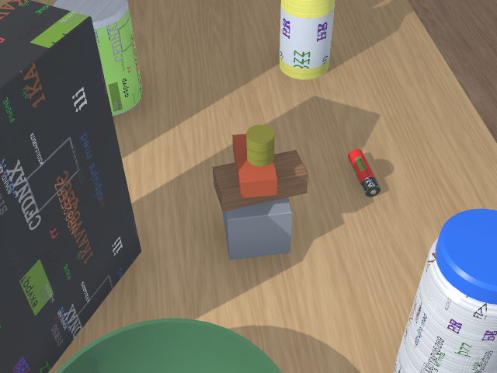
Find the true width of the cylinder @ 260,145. 0.8 inches
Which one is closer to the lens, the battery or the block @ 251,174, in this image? The block
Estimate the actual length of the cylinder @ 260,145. 1.2 inches
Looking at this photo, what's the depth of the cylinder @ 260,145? 17.7 inches
